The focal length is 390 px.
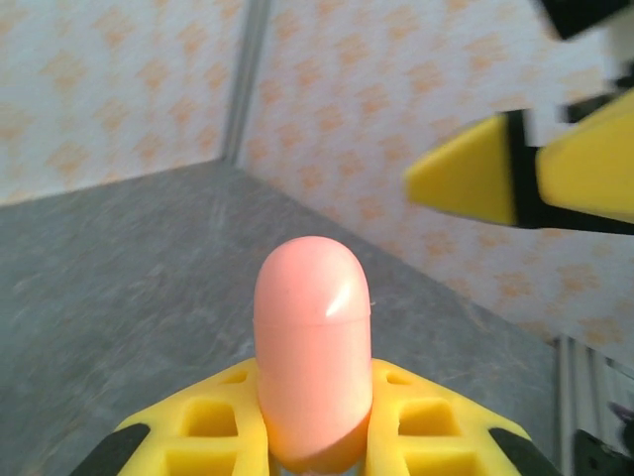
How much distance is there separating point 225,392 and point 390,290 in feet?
1.794

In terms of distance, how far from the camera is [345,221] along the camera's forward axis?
0.786 m

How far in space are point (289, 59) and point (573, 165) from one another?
73.0 cm

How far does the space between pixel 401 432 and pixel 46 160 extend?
2.091 feet

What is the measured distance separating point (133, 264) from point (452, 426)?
19.08 inches

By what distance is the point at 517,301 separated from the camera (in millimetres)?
661

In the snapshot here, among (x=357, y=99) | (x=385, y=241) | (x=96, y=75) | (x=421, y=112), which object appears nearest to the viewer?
(x=96, y=75)

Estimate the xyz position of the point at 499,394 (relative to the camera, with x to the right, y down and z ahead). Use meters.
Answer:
(0.233, 0.193, 0.481)

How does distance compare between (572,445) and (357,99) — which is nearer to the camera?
(572,445)

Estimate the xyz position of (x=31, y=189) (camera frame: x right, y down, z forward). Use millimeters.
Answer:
(-399, -70, 549)

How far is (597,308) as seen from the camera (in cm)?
60.3

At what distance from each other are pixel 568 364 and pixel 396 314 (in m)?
0.271

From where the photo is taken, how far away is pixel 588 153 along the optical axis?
0.089m

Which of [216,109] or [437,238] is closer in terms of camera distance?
[437,238]

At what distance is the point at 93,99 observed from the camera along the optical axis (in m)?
0.564

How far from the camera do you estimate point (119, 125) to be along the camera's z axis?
24.40 inches

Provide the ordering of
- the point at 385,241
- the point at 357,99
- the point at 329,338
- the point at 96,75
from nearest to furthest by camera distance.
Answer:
1. the point at 329,338
2. the point at 96,75
3. the point at 357,99
4. the point at 385,241

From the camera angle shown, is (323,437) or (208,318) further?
(208,318)

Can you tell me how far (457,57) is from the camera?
595 millimetres

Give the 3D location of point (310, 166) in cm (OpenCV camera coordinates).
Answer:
(-0.3, -14.7, 78.9)

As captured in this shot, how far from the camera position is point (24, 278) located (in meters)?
0.414

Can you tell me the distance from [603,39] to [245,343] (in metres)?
0.595

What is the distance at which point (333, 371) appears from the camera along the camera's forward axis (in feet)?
0.206
